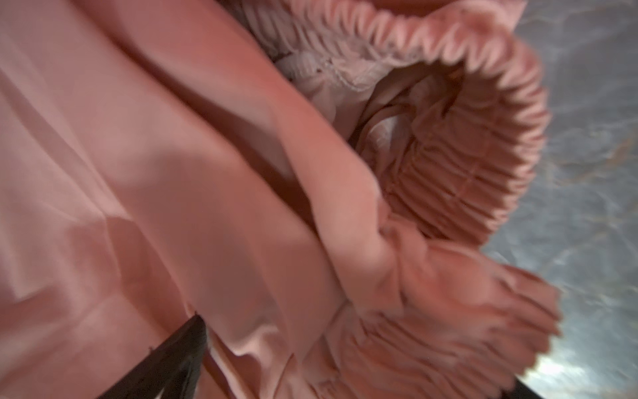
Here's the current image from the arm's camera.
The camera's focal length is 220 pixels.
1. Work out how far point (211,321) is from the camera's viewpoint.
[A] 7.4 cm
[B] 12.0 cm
A
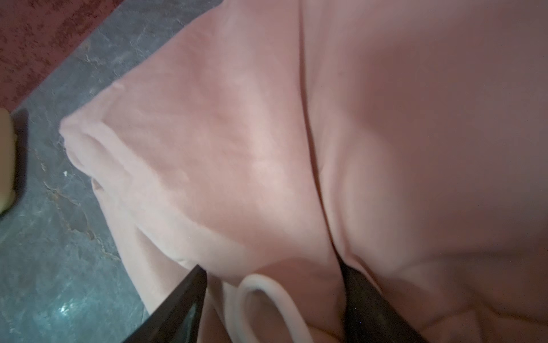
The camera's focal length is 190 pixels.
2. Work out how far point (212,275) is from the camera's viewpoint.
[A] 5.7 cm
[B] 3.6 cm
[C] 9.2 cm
C
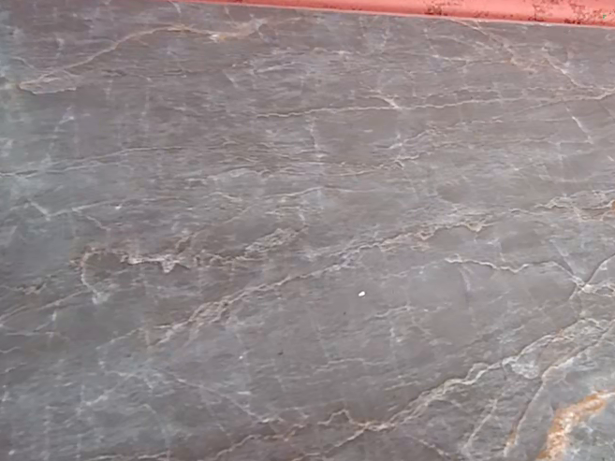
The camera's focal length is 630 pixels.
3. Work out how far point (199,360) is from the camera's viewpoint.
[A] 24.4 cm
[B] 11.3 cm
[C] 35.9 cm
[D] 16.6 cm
A
